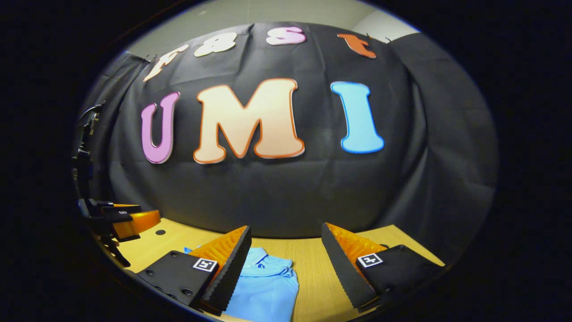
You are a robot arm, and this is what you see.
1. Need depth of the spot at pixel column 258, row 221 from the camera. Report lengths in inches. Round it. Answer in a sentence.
Seen from the camera, the spot at pixel column 258, row 221 lies at a depth of 18 inches.
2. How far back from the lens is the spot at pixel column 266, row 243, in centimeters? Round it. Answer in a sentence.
The estimated depth of the spot at pixel column 266, row 243 from the camera is 43 centimeters.
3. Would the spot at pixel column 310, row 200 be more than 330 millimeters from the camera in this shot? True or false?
True
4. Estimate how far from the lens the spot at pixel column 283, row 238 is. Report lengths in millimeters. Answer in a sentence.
From where the picture was taken, the spot at pixel column 283, row 238 is about 457 millimeters away.
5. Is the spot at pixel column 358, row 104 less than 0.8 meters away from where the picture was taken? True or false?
True
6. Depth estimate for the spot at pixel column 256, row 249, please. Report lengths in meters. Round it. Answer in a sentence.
The spot at pixel column 256, row 249 is at a depth of 0.38 meters.
